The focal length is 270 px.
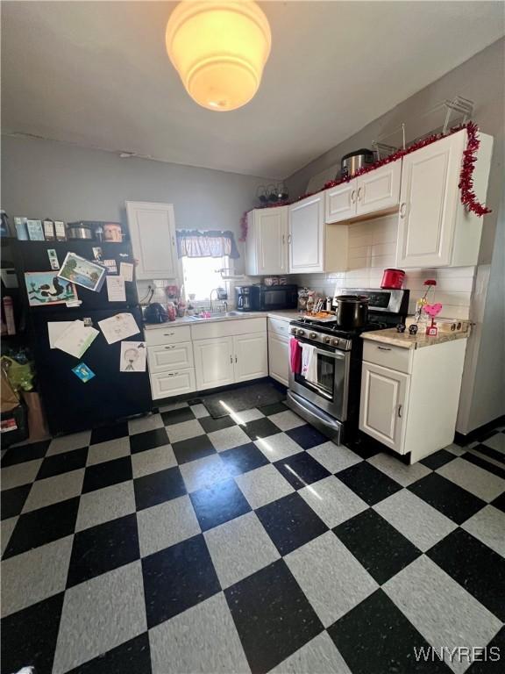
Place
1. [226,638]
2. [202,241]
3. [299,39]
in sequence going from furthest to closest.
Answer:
[202,241] → [299,39] → [226,638]

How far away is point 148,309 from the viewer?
2.80 metres

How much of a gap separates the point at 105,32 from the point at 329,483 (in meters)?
2.99

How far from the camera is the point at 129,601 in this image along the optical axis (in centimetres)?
114

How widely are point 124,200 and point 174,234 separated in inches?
26.1

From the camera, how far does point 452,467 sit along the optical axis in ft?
6.11

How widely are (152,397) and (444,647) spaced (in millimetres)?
2533

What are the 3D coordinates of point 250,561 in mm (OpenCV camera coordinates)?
(-11, 1088, 1289)

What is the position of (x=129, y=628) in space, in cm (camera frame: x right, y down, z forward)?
(-49, 115, 105)

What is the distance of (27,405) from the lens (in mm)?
2312

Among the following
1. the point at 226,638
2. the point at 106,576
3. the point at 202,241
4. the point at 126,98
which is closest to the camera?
the point at 226,638

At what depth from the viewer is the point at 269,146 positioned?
2801 millimetres

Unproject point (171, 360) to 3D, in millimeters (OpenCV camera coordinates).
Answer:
(-857, 246, 2805)

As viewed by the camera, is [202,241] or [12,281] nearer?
[12,281]

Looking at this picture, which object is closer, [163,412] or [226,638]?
[226,638]

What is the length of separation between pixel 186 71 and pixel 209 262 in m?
2.39

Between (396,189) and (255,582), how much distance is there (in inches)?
102

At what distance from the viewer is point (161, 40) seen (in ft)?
5.07

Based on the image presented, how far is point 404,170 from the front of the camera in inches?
76.2

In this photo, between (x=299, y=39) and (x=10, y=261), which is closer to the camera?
(x=299, y=39)

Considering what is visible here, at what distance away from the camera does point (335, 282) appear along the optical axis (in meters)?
3.07

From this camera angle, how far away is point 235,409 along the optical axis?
2764 millimetres

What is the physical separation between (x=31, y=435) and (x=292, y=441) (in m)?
2.30
